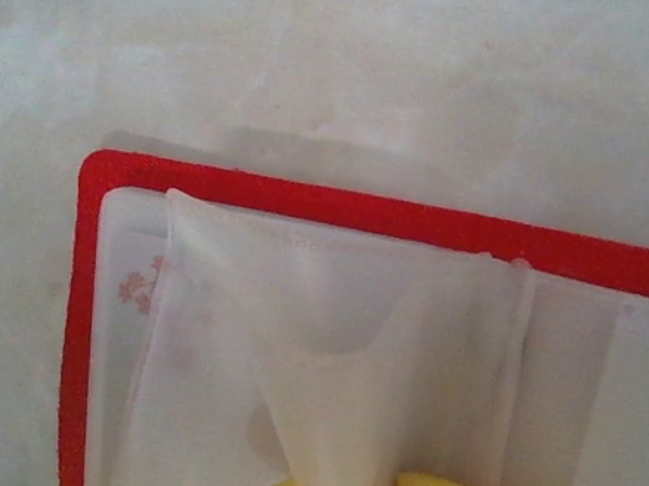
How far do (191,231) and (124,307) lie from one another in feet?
0.073

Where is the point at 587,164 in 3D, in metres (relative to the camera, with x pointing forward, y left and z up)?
(0.080, -0.037, 0.011)

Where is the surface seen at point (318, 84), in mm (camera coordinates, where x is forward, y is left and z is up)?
(95, 1, 25)

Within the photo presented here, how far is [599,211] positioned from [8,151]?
112 mm

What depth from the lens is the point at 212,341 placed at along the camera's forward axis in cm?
10.2

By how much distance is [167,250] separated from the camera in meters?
0.104

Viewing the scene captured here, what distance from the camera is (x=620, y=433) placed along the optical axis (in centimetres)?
7.9

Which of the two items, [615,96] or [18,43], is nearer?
[615,96]

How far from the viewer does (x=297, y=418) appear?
9.4cm

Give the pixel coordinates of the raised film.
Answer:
(334, 306)

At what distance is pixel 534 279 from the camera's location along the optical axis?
0.082 metres

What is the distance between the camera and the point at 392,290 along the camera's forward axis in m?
0.089

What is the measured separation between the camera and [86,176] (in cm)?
11.4

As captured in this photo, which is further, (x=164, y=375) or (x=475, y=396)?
(x=164, y=375)

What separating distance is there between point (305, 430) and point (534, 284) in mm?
42

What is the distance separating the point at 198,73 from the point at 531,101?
0.056m

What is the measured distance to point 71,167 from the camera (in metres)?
0.117
